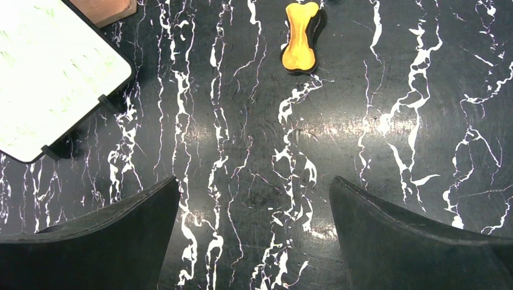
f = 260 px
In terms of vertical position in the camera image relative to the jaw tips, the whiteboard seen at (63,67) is further up.
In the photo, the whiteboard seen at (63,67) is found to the left of the gripper.
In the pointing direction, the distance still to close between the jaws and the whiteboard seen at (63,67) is 238 mm.
